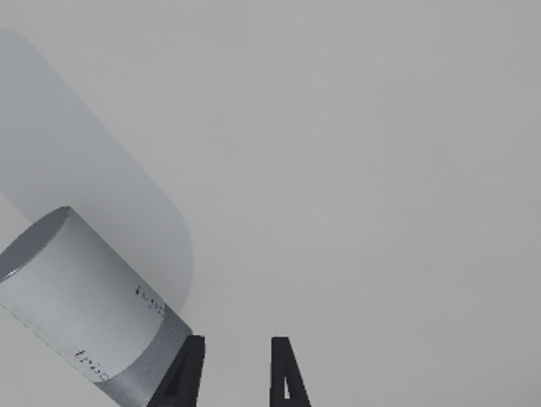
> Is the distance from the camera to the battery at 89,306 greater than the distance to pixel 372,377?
No.
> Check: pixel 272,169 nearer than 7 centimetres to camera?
No.
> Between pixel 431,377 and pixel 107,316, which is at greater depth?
Pixel 431,377.
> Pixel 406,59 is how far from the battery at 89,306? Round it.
11 centimetres.
